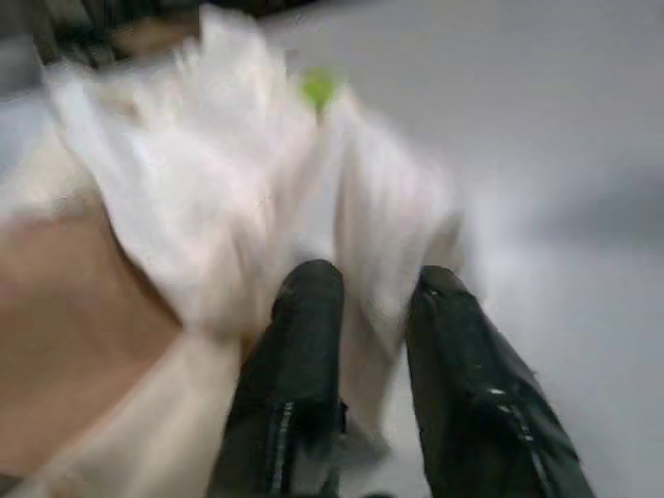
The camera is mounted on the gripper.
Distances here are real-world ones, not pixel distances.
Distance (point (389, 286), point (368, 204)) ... 2.2 centimetres
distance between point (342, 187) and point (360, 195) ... 0.8 centimetres
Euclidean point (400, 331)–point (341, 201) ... 3.7 centimetres
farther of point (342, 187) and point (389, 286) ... point (342, 187)
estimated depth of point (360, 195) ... 10.3 centimetres
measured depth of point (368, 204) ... 10.0 centimetres
